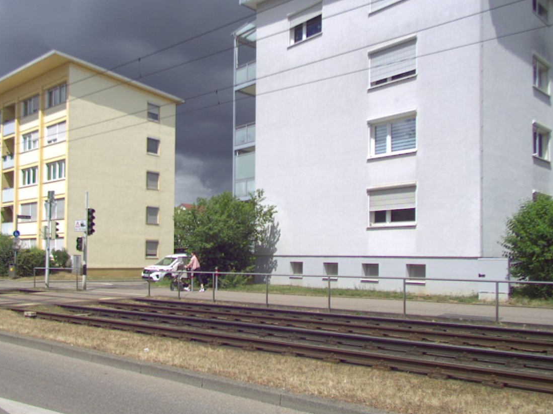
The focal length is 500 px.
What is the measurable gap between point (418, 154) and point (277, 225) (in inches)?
278

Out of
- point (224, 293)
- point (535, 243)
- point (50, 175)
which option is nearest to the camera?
point (535, 243)

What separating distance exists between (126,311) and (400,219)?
13.3m

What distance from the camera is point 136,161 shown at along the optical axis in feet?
122

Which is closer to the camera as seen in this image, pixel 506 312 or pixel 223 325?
pixel 223 325

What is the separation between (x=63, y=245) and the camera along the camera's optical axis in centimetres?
3177

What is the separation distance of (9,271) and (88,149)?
9949mm

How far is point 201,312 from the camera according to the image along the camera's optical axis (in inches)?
506

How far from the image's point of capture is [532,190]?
20592 millimetres

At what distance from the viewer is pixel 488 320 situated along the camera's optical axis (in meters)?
11.9

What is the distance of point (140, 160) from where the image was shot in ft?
123

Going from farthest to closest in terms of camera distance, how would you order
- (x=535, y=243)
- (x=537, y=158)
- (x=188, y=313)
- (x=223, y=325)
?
(x=537, y=158)
(x=535, y=243)
(x=188, y=313)
(x=223, y=325)

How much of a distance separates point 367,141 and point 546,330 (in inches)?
418

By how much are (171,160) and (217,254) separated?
68.8 ft

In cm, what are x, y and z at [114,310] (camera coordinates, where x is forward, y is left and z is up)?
(1449, 490, -302)

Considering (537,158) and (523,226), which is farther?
(537,158)

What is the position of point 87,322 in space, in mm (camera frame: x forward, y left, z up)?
(10795, 4293, -2538)

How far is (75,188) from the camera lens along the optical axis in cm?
3262

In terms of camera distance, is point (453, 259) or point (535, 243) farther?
point (453, 259)

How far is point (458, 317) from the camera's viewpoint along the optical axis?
1260cm

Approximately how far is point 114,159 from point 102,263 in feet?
24.3

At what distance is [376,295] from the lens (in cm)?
1733

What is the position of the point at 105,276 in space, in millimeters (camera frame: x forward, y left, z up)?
(34080, 12143, -4744)
